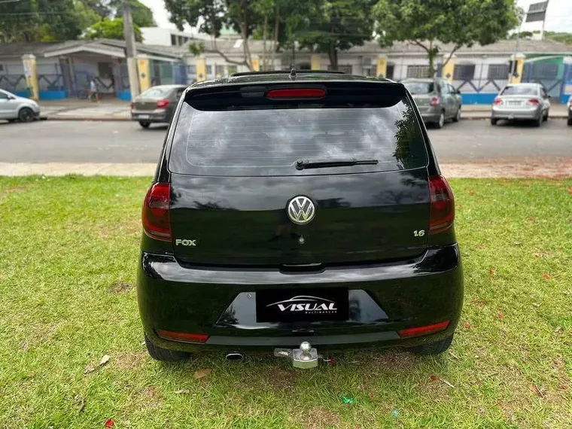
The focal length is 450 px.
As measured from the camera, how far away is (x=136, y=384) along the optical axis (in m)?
2.62

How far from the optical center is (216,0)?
21.9 m

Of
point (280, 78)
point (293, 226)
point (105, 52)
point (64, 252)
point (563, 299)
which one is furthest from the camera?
point (105, 52)

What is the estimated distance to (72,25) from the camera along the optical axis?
34906 mm

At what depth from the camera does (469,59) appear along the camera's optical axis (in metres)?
28.7

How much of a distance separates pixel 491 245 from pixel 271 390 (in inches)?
117

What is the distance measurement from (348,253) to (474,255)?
2.55 meters

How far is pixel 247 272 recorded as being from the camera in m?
2.21

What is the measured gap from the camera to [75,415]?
2.38m

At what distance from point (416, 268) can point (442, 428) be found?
0.82 meters

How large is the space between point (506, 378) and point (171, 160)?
2252 millimetres

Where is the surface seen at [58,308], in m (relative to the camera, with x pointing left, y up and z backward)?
(1.72, -0.71, -3.42)

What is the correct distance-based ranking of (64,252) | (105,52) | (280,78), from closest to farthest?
(280,78) < (64,252) < (105,52)

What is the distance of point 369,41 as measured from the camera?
29.9 metres

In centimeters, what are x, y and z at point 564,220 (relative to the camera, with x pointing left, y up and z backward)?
(-319, -6, -518)

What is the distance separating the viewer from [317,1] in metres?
21.6

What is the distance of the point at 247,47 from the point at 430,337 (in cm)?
2250

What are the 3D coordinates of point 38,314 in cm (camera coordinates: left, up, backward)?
(183, -74, -334)

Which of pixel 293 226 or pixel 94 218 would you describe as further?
pixel 94 218

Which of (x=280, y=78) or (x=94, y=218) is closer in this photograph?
(x=280, y=78)

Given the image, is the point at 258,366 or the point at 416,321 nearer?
the point at 416,321

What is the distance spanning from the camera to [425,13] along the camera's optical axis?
20.2 metres

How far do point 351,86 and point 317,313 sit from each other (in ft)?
3.92
